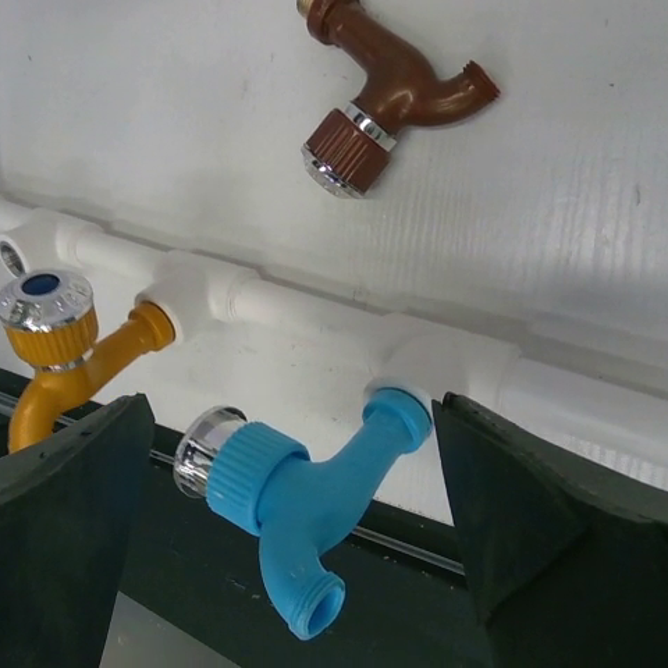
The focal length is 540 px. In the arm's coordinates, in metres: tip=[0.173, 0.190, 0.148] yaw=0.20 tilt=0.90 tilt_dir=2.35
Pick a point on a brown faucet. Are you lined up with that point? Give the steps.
Brown faucet: pixel (402, 96)
Spot straight below the gripper: (455, 340)
Offset right in the picture ≈ -0.025 m
Offset up in the picture ≈ 0.109 m
Picture right, in the arm's axes = (cos(yaw), sin(yaw)) = (cos(0.20), sin(0.20)) = (0.980, 0.199)
Picture up, in the arm's axes = (-sin(yaw), cos(yaw)) = (-0.199, 0.980)
Move = offset right · picture right + offset up · picture up = -0.025 · (0.980, 0.199) + 0.109 · (-0.199, 0.980) = (-0.046, 0.102) m
Target = tip + move = (0.173, 0.190) + (-0.046, 0.102) = (0.127, 0.292) m
Distance to move = √((-0.046)² + 0.102²) = 0.112 m
Lined up (within 0.02 m)? 0.112 ≥ 0.02, so no
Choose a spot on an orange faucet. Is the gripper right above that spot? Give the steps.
Orange faucet: pixel (43, 309)
Spot straight below the gripper: (455, 340)
Offset right in the picture ≈ -0.127 m
Offset up in the picture ≈ 0.019 m
Picture right, in the arm's axes = (cos(yaw), sin(yaw)) = (cos(0.20), sin(0.20)) = (0.980, 0.199)
Picture up, in the arm's axes = (-sin(yaw), cos(yaw)) = (-0.199, 0.980)
Move = offset right · picture right + offset up · picture up = -0.127 · (0.980, 0.199) + 0.019 · (-0.199, 0.980) = (-0.128, -0.007) m
Target = tip + move = (0.173, 0.190) + (-0.128, -0.007) = (0.045, 0.183) m
Distance to move = √((-0.128)² + (-0.007)²) = 0.128 m
Lined up (within 0.02 m)? 0.128 ≥ 0.02, so no
